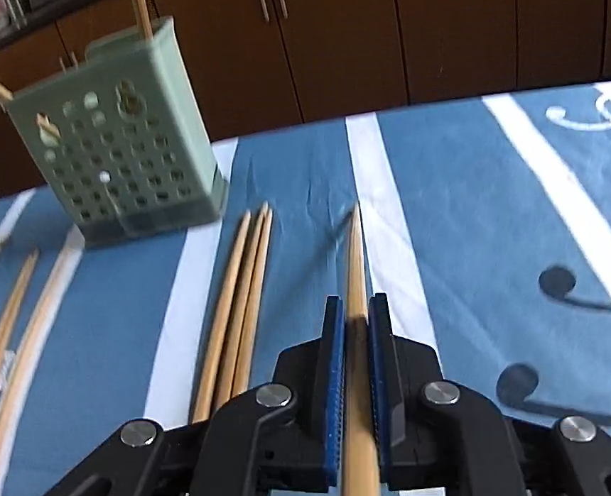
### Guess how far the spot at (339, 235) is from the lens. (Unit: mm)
About 290 mm.

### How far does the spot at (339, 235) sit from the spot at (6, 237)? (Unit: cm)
About 36.8 cm.

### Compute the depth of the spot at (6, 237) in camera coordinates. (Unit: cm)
About 39.9 cm.

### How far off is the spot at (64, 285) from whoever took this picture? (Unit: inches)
About 12.6 in.

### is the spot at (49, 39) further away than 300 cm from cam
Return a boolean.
False

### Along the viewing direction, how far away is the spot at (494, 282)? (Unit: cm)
About 23.4 cm.

